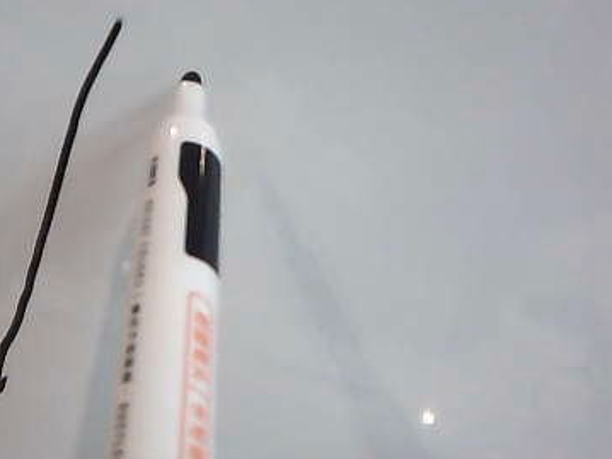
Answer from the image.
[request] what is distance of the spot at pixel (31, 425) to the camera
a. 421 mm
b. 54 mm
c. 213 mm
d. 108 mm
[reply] c
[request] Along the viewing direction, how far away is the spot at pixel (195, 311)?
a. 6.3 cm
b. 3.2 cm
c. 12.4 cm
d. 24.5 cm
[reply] c
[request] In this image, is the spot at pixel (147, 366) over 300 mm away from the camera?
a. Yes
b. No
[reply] b
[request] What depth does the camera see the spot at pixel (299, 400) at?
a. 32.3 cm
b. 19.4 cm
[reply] b
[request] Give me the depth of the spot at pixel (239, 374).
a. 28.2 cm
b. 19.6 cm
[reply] b
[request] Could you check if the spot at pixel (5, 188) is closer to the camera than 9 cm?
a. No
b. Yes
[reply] a
